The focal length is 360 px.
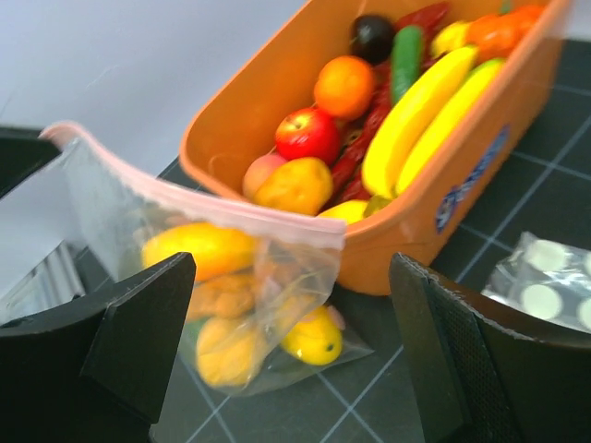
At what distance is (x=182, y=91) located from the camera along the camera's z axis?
687 mm

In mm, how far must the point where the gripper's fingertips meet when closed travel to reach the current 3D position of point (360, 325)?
247

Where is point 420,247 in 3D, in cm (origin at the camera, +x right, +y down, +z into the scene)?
(10.5, 2.3, 30.7)

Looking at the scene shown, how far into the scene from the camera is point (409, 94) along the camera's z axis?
0.35 metres

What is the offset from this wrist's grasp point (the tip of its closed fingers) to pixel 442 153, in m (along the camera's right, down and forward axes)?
(0.099, -0.062, 0.089)

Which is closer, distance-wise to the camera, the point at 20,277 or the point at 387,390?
the point at 387,390

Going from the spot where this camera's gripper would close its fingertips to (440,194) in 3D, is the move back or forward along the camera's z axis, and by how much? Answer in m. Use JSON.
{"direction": "forward", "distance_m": 0.126}

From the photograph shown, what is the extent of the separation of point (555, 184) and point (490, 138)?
4.77 inches

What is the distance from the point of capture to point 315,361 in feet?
1.04

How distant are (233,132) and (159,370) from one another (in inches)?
13.88

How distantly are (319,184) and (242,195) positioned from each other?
0.12 meters

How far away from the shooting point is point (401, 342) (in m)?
0.34

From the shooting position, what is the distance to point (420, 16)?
443mm

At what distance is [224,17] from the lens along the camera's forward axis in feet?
2.20

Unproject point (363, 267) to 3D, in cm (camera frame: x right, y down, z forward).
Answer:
(5.5, 3.8, 29.9)

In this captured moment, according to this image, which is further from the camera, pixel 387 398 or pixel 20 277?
pixel 20 277

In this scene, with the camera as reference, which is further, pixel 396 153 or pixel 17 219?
pixel 17 219

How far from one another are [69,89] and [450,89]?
0.57 metres

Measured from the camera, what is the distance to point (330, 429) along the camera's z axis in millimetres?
329

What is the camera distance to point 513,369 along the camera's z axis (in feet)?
0.21

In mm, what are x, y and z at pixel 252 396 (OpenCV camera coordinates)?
(-46, 183, 375)

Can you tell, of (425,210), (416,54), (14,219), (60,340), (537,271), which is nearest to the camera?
(60,340)

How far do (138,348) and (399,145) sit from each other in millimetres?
314

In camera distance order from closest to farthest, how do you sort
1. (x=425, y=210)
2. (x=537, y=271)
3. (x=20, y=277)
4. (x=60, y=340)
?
(x=60, y=340)
(x=425, y=210)
(x=537, y=271)
(x=20, y=277)

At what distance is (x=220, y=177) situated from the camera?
41.2cm

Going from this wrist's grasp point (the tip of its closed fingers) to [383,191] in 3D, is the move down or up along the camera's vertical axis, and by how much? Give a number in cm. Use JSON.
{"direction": "up", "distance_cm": 4.6}

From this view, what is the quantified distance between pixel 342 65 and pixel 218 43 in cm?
36.6
